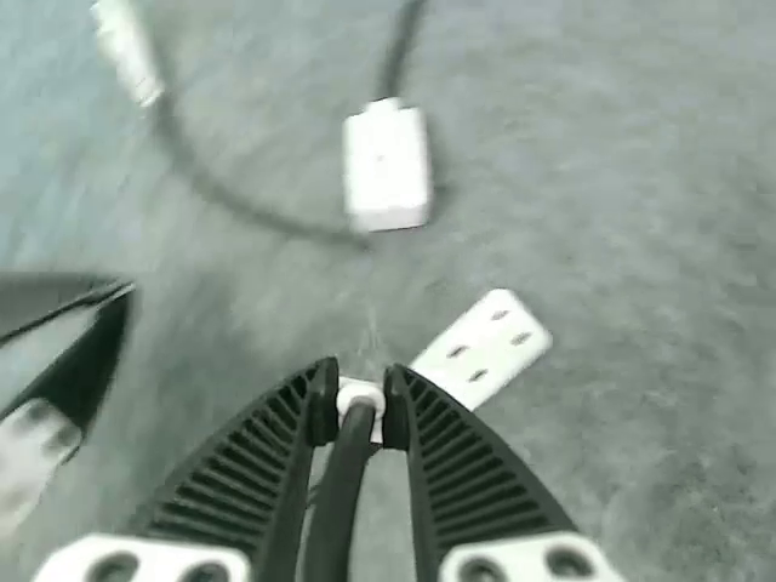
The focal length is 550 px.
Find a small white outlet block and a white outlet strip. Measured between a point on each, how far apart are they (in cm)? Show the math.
Small white outlet block: at (386, 165), depth: about 22.5 cm
White outlet strip: at (481, 346), depth: about 23.1 cm
Difference across the image: about 8.5 cm
Depth difference = 23.1 - 22.5 = 0.6 cm
Distance = sqrt(difference across the image^2 + depth difference^2) = sqrt(8.5^2 + 0.6^2) = 8.5 cm
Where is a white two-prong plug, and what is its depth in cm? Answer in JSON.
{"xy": [358, 401], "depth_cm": 12.3}
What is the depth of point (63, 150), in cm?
27.1
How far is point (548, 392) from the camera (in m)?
0.225
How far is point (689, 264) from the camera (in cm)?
23.0
